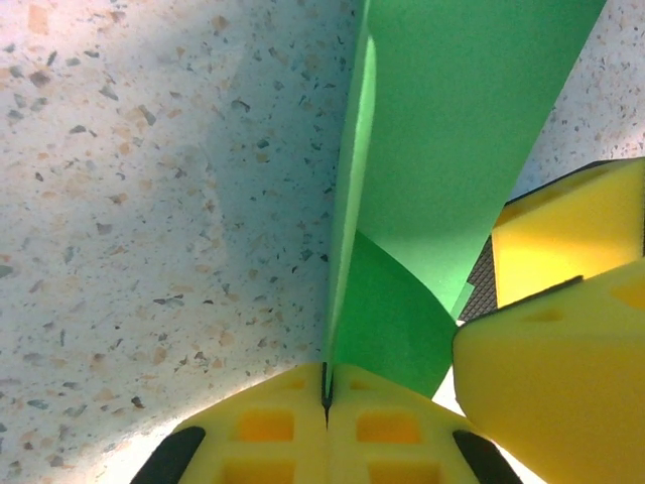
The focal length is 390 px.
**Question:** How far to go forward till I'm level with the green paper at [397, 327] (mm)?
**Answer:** 18 mm

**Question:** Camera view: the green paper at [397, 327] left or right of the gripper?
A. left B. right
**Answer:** B.

